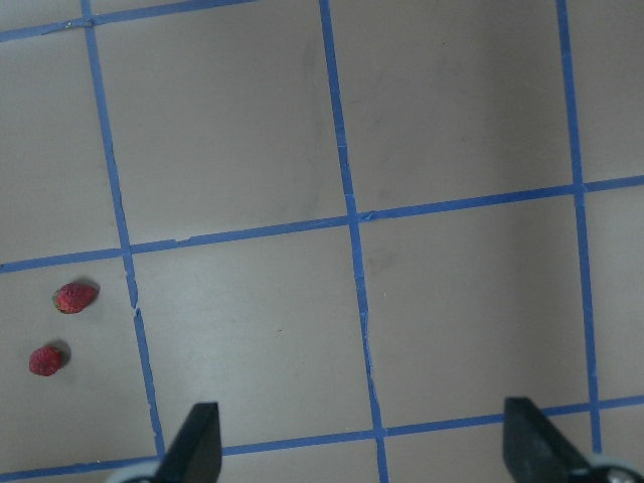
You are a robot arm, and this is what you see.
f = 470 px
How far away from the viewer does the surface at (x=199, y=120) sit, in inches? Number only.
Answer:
19.0
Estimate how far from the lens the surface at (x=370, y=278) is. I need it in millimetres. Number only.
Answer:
498
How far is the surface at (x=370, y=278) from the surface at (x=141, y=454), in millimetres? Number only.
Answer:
323
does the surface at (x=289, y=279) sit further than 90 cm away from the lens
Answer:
no
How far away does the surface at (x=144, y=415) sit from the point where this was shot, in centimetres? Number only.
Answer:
51.6
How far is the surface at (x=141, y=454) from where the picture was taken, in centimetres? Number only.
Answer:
52.1
